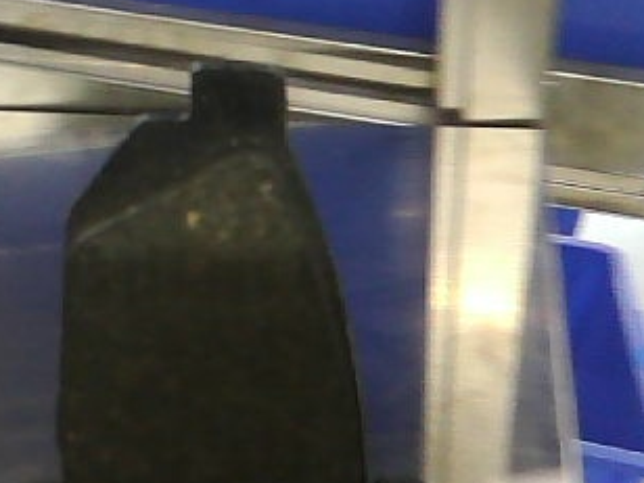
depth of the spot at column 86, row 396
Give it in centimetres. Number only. 10.5
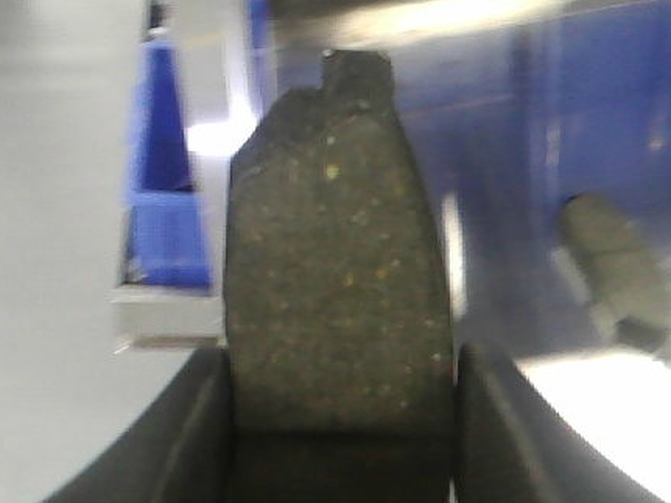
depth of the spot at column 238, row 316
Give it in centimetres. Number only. 11.3
